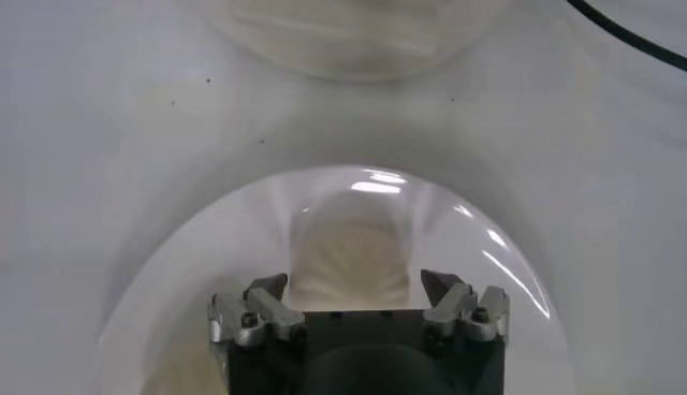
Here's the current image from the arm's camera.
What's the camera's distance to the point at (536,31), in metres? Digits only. 0.305
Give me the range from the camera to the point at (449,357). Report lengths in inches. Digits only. 5.4
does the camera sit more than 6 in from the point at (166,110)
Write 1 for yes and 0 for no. 1
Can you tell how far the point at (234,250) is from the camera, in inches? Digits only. 9.5
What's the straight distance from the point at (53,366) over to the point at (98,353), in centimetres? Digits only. 4.6
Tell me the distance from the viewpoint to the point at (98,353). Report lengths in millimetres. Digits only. 212
